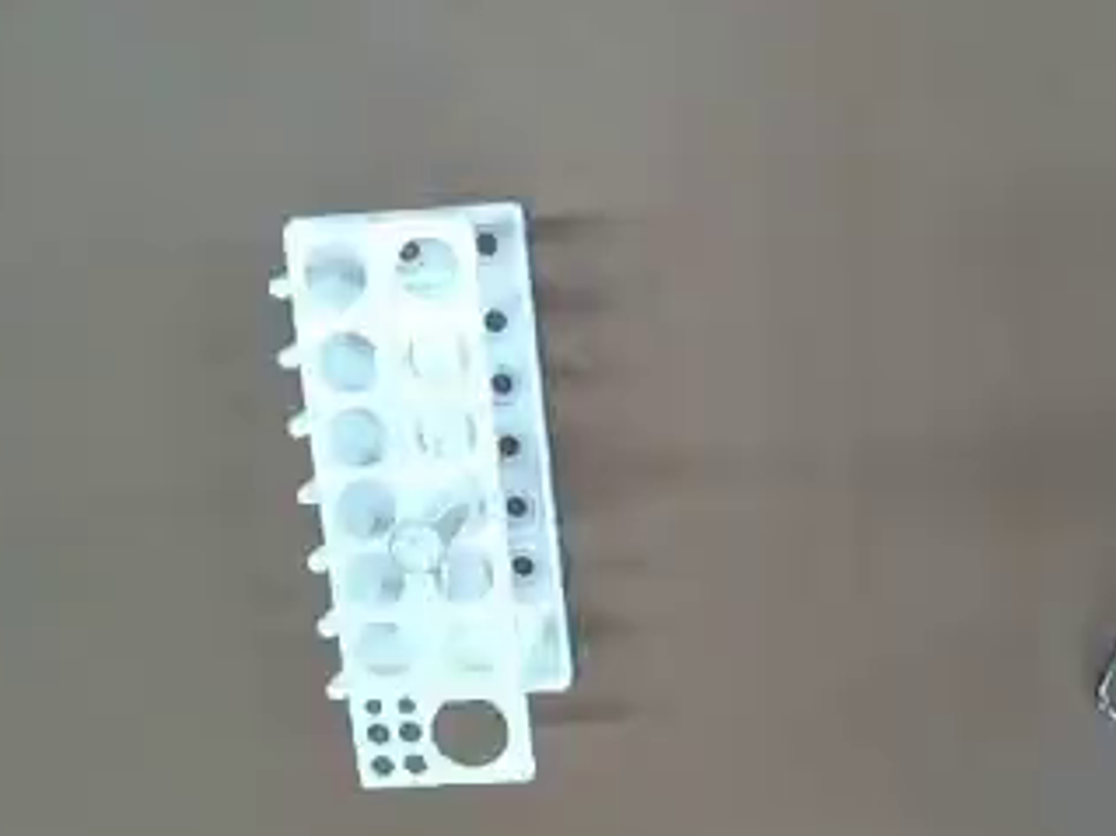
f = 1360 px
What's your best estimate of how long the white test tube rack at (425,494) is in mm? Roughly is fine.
The longest visible dimension of the white test tube rack at (425,494) is 225 mm.
